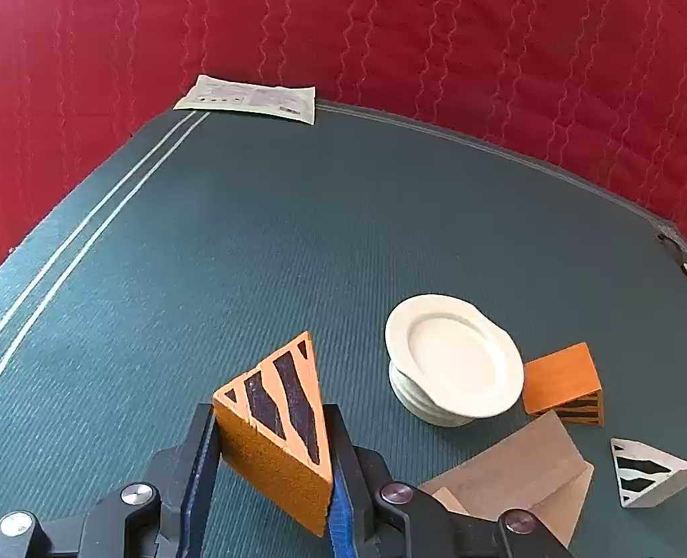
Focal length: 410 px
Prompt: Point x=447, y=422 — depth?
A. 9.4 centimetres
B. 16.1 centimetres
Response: B

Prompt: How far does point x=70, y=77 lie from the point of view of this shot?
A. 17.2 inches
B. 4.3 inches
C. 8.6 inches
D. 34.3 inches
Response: A

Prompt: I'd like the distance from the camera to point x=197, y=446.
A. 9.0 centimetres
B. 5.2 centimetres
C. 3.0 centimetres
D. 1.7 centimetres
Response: A

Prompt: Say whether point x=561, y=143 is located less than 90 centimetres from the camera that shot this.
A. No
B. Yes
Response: B

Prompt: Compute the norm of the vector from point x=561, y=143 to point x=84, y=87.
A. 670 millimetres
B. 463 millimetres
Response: A

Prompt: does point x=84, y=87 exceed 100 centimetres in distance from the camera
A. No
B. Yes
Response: A

